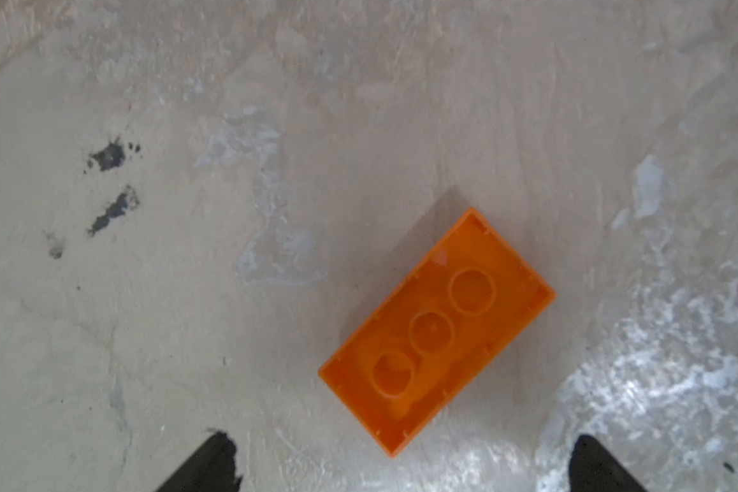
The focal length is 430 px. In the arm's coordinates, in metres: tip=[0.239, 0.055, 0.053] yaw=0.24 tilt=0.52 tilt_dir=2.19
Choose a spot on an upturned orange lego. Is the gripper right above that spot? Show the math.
Upturned orange lego: at (436, 331)
Where the gripper would land: (418, 416)
Error right in the picture: about 0.005 m
Error up in the picture: about 0.022 m
Picture right, in the arm's axes = (cos(yaw), sin(yaw)) = (cos(0.24), sin(0.24)) = (0.971, 0.238)
Picture up, in the arm's axes = (-sin(yaw), cos(yaw)) = (-0.238, 0.971)
Move = error right * picture right + error up * picture up = 0.005 * (0.971, 0.238) + 0.022 * (-0.238, 0.971) = (0.000, 0.023) m
New position = tip + move = (0.239, 0.055) + (0.000, 0.023) = (0.239, 0.078) m
Distance to move = sqrt(0.000^2 + 0.023^2) = 0.023 m
Lined up (within 0.02 m)? 0.023 >= 0.02, so no
